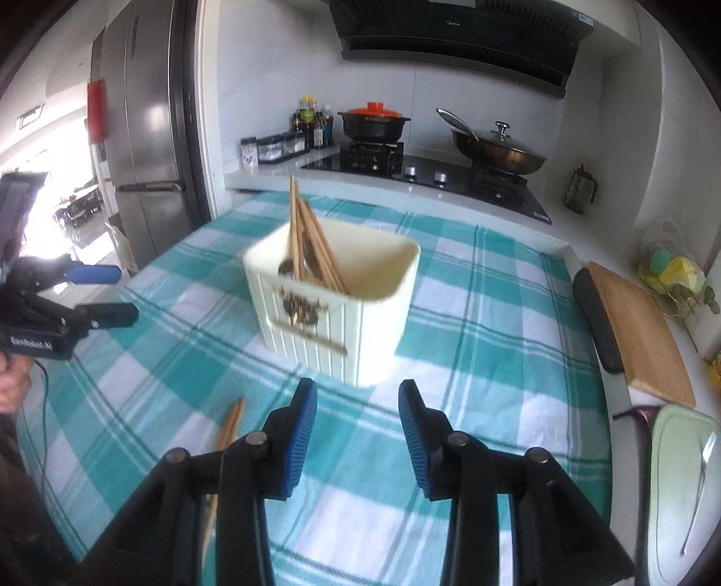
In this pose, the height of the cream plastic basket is 12.3 cm.
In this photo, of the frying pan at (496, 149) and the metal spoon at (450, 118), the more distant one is the frying pan.
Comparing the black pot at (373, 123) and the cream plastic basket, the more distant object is the black pot.
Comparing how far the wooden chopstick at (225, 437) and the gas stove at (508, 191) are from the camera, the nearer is the wooden chopstick.
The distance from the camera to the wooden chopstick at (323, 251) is 32.1 cm.
